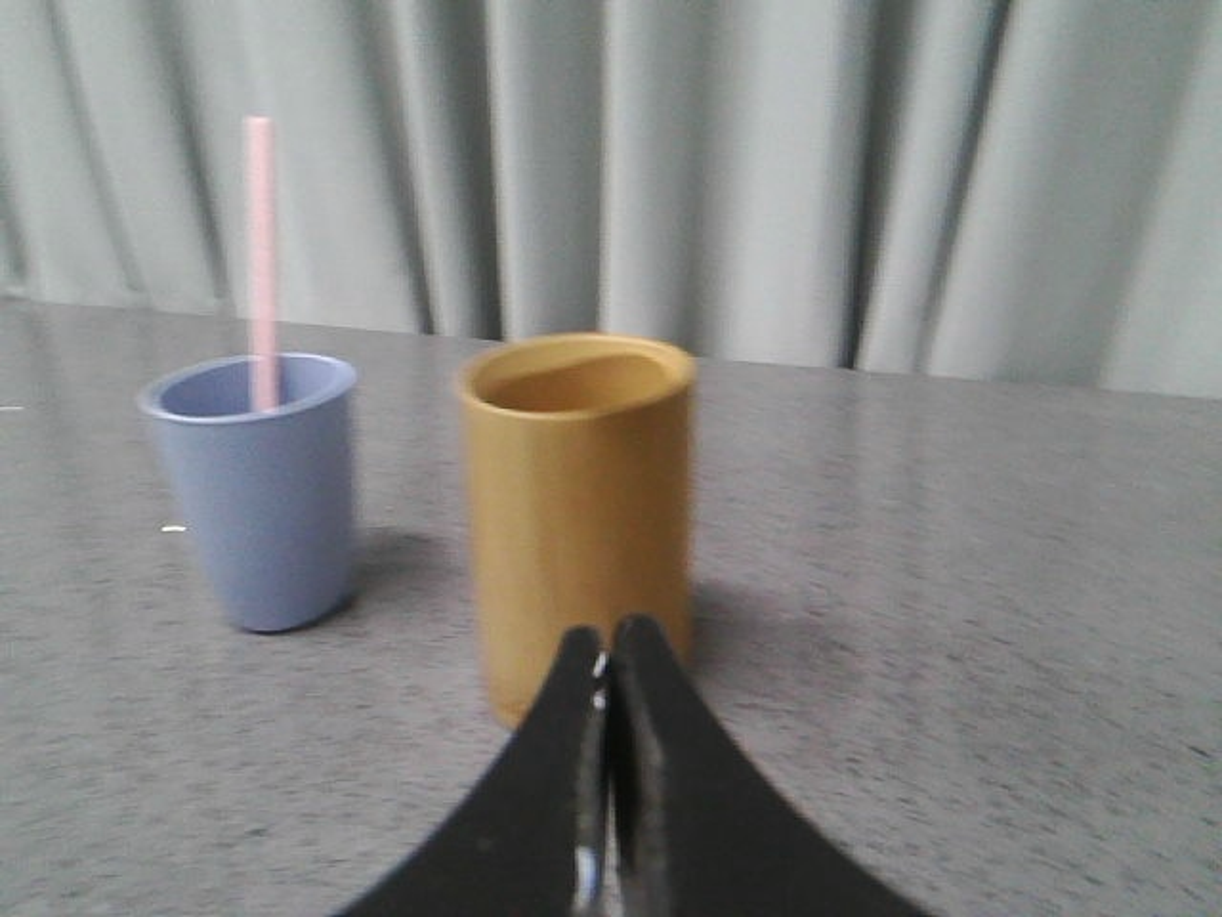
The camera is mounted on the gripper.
how wide the blue cup is, in centimetres? Roughly is fine.
7 cm or so.
How long does the blue cup measure from end to end, in centimetres? Roughly is fine.
I'd put the blue cup at 12 cm.
